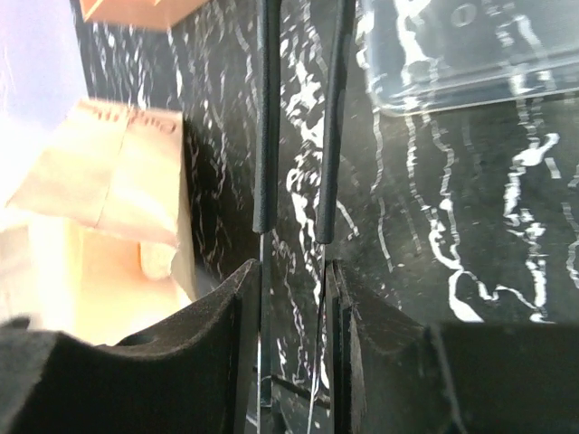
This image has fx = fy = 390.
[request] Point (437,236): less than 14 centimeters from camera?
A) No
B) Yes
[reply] A
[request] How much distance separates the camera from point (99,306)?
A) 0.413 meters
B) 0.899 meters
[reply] A
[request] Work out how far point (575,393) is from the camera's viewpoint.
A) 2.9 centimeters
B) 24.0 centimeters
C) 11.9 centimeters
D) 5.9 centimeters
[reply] A
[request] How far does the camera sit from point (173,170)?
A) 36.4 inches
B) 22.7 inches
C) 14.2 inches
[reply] C
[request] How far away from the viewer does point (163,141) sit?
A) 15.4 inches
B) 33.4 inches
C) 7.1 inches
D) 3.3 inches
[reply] A
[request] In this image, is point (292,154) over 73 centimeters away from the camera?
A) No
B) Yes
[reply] A
